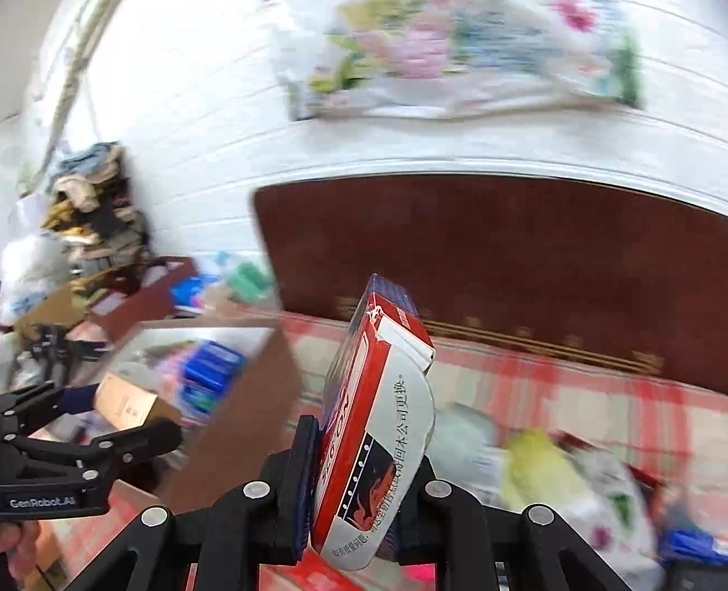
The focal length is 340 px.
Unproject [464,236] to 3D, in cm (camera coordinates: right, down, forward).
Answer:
(12.8, -7.7, 42.0)

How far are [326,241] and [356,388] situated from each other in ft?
1.616

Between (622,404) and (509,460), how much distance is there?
0.183m

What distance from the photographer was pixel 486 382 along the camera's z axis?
0.400 meters

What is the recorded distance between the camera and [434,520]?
66mm

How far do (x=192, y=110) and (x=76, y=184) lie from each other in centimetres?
41.5

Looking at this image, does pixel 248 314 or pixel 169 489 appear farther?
pixel 248 314

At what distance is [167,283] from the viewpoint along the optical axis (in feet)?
2.422

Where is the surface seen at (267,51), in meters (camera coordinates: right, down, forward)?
(-0.143, -0.394, 0.423)

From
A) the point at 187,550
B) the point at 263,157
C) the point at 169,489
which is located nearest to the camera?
the point at 187,550

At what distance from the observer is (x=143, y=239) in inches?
33.12

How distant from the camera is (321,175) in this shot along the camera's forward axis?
0.507 meters

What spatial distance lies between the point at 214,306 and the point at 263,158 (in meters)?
0.318

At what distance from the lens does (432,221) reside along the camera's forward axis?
0.434m

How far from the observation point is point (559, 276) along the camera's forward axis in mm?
372

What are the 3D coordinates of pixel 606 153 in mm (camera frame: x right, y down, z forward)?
(282, -174, 299)

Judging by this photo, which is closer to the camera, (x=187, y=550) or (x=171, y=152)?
(x=187, y=550)

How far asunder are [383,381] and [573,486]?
0.793ft

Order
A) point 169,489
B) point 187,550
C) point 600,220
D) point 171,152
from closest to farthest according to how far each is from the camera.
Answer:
point 187,550 → point 169,489 → point 600,220 → point 171,152

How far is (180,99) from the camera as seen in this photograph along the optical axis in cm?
54.8

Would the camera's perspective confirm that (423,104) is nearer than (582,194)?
No

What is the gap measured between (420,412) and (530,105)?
38.7 centimetres

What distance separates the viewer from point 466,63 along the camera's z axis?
0.297 m
